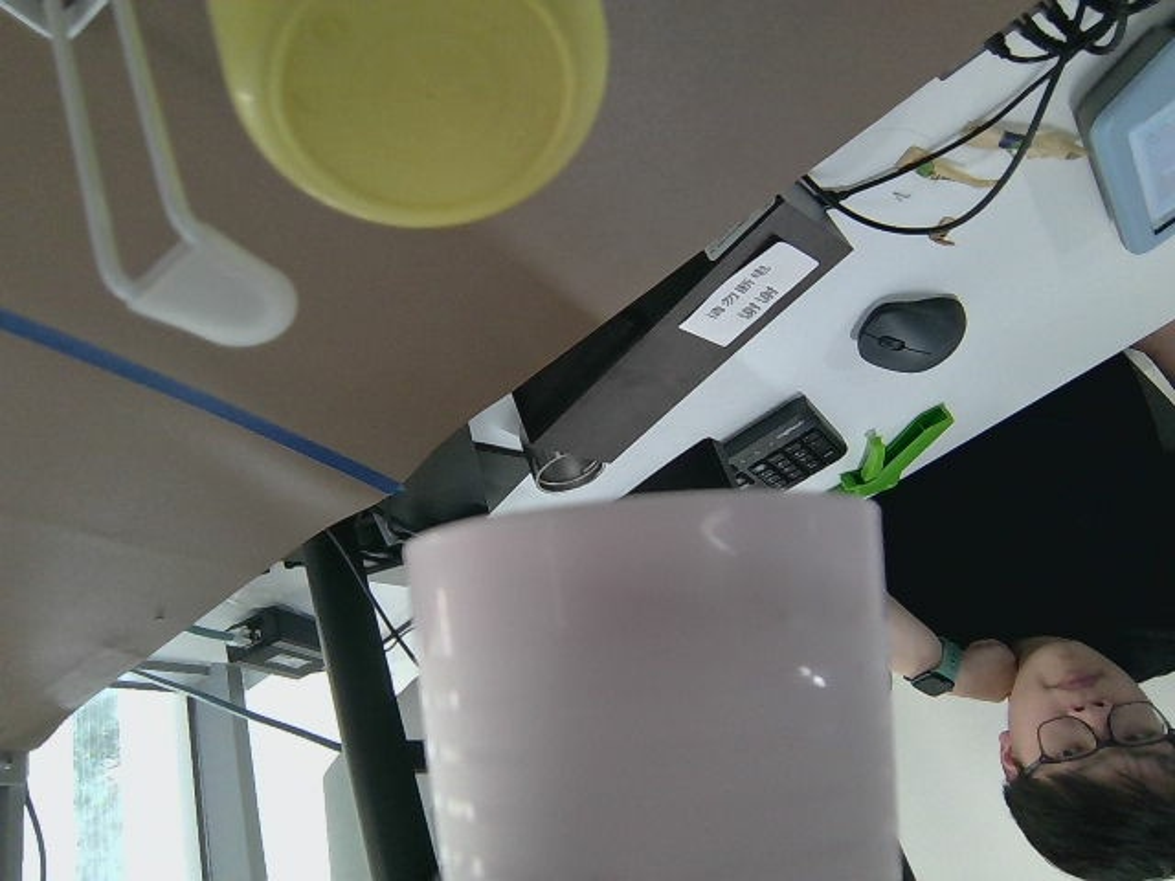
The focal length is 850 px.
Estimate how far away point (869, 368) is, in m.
0.780
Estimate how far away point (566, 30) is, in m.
0.125
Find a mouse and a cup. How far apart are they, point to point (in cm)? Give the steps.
Mouse: pixel (907, 334), depth ≈ 70.6 cm
Cup: pixel (654, 683), depth ≈ 10.0 cm
Gap in the image plane ≈ 28.1 cm
Depth gap = 70.6 − 10.0 = 60.6 cm
Distance = √(gap in the image plane² + depth gap²) = √(28.1² + 60.6²) = 66.8 cm
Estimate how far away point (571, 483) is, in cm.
65.0
